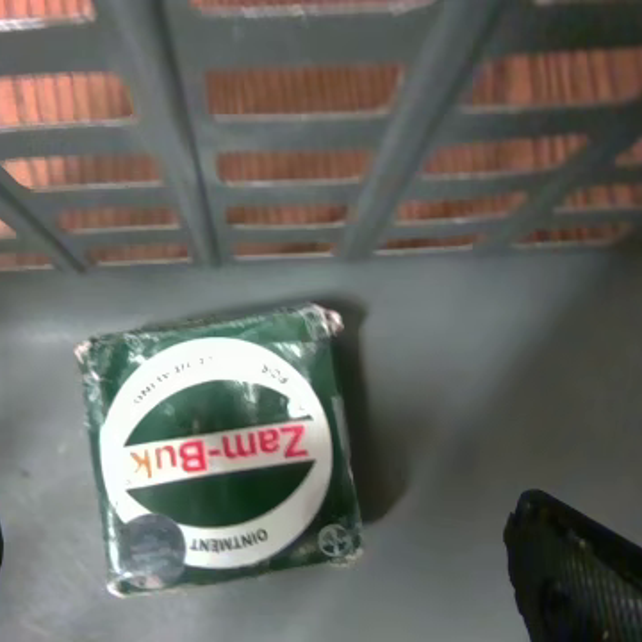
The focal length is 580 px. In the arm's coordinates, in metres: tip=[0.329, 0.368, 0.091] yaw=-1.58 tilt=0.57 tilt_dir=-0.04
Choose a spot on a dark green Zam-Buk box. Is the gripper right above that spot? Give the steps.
Dark green Zam-Buk box: pixel (214, 403)
Where the gripper would land: (241, 482)
Offset right in the image ≈ -0.007 m
Offset up in the image ≈ 0.019 m
Image right, in the arm's axes = (cos(yaw), sin(yaw)) = (cos(-1.58), sin(-1.58)) = (-0.009, -1.000)
Image up, in the arm's axes = (-sin(yaw), cos(yaw)) = (1.000, -0.009)
Move = offset right × image right + offset up × image up = -0.007 × (-0.009, -1.000) + 0.019 × (1.000, -0.009) = (0.019, 0.007) m
Goal = tip + move = (0.329, 0.368) + (0.019, 0.007) = (0.348, 0.375) m
Distance to move = √(0.019² + 0.007²) = 0.02025 m
Lined up (within 0.02 m)? 0.02025 ≥ 0.02, so no
